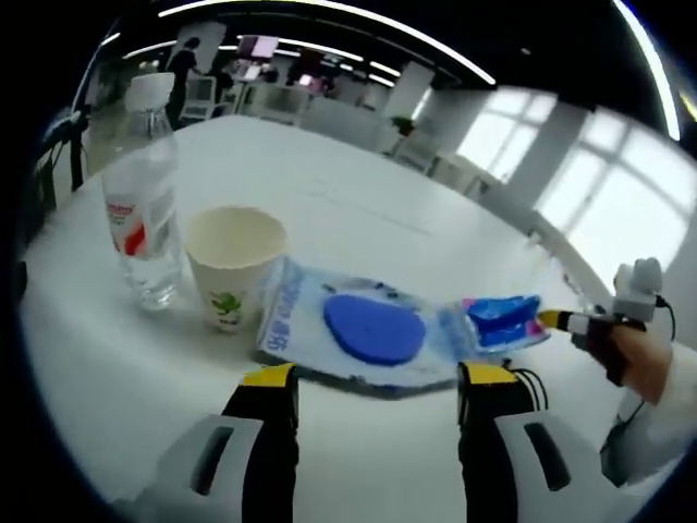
Depth reading at pixel <265, 263>?
It's about 12.9 cm away.
Depth reading at pixel <312, 329>?
It's about 19.2 cm away.
Depth reading at pixel <231, 211>?
It's about 14.9 cm away.
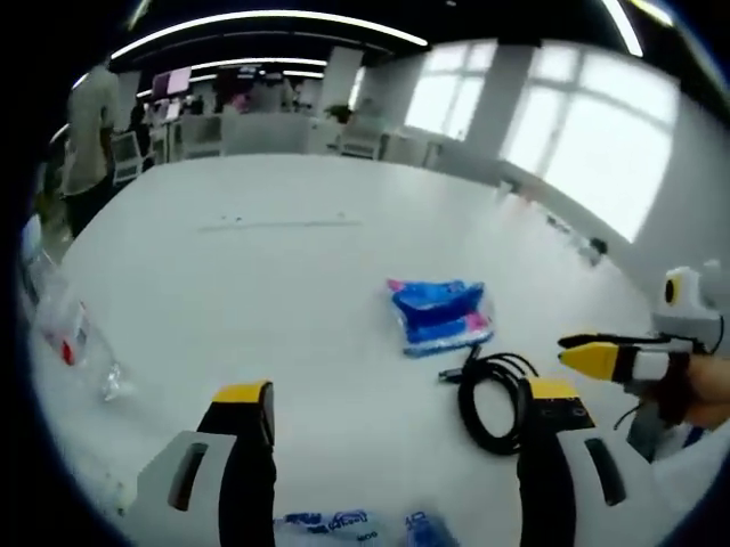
Depth reading at the white table located at <262, 285>?
It's about 26.4 cm away.
Depth reading at the pack located at <440, 316>?
It's about 27.9 cm away.
Depth reading at pixel <388, 184>?
It's about 70.2 cm away.
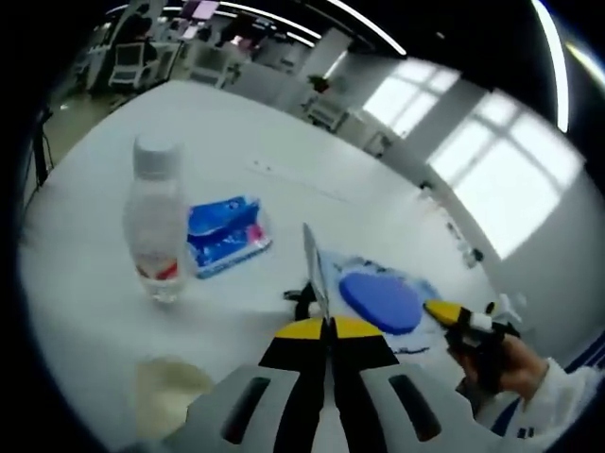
Depth reading at the tissue pack located at <224, 237>?
It's about 24.7 cm away.
Depth reading at pixel <234, 243>?
It's about 26.0 cm away.
Depth reading at the table located at <236, 141>?
It's about 44.7 cm away.
